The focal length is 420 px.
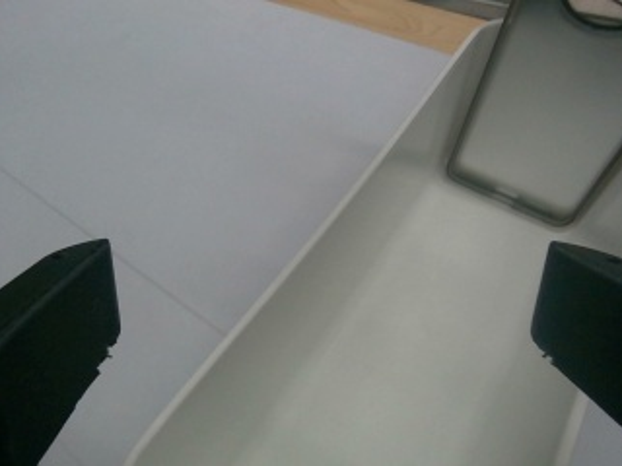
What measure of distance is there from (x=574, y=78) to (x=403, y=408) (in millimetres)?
186

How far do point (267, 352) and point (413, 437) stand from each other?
0.291 feet

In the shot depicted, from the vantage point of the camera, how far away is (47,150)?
32.7 cm

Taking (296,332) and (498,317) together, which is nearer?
(296,332)

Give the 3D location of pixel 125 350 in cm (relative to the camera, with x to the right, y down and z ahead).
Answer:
(-10.5, 6.7, 23.2)

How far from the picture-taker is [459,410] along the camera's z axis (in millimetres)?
210

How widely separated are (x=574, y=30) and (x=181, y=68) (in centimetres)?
30.2

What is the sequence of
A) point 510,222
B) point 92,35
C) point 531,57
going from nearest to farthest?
1. point 531,57
2. point 510,222
3. point 92,35

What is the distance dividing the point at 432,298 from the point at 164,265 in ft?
0.535

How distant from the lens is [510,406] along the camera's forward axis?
0.212 meters

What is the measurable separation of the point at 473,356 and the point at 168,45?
376 millimetres

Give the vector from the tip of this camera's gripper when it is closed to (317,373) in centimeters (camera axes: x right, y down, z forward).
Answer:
(0.1, 6.7, 10.7)

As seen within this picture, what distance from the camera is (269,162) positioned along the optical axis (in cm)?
31.0

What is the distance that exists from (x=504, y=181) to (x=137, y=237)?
0.782 ft

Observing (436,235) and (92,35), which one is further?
(92,35)

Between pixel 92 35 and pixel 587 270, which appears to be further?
pixel 92 35

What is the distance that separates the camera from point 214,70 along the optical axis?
14.76 inches

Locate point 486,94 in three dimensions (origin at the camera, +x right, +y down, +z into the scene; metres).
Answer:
(0.099, -0.079, 0.245)

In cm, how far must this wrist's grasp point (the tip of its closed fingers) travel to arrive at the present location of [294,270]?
3.7

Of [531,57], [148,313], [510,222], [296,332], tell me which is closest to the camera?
[296,332]

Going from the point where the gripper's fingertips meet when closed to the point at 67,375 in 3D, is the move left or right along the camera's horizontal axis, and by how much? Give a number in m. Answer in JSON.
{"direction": "left", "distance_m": 0.043}

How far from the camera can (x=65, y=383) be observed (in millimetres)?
69

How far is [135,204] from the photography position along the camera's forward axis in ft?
0.956

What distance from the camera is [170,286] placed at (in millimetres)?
255

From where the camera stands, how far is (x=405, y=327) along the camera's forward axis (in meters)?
0.232

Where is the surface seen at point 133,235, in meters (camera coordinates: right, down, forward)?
(-0.119, 0.002, 0.276)

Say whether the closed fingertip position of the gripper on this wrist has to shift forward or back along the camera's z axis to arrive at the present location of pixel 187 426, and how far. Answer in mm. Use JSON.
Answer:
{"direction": "forward", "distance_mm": 21}
